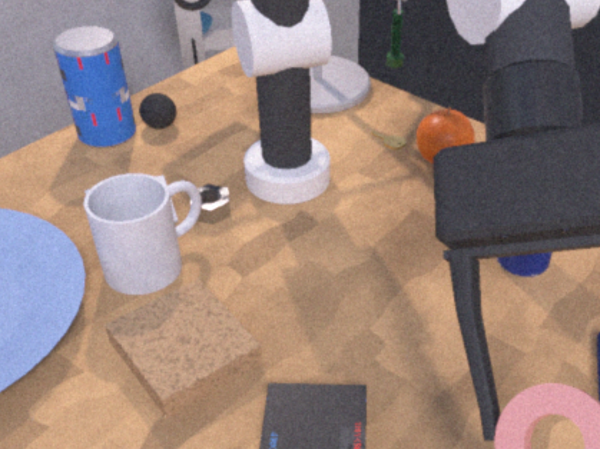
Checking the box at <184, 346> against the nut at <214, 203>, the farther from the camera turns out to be the nut.
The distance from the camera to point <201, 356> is 602 mm.
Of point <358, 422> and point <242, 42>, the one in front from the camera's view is point <358, 422>.
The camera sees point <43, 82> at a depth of 1112 mm.
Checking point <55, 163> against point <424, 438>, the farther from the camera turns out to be point <55, 163>.
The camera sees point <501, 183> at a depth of 400 mm.
